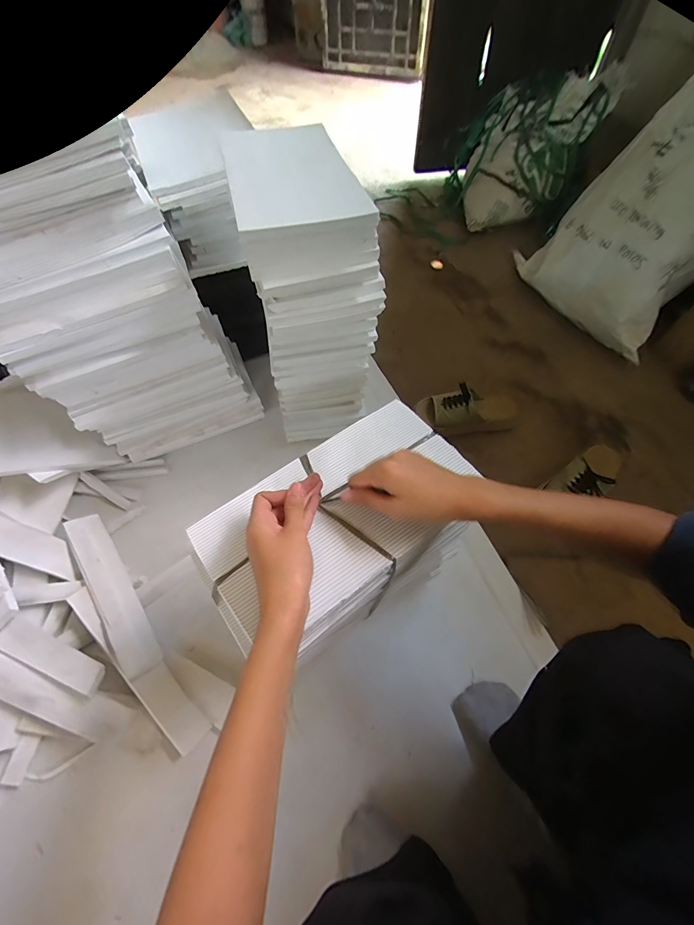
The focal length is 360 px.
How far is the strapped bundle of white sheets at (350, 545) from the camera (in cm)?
37.8
